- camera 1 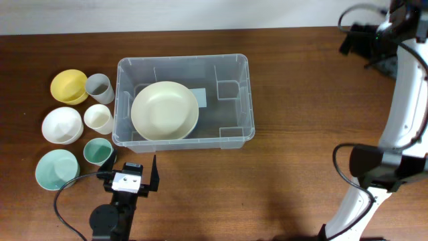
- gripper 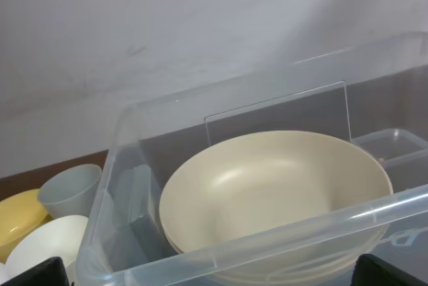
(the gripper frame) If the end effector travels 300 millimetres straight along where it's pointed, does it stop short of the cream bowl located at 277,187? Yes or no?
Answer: no
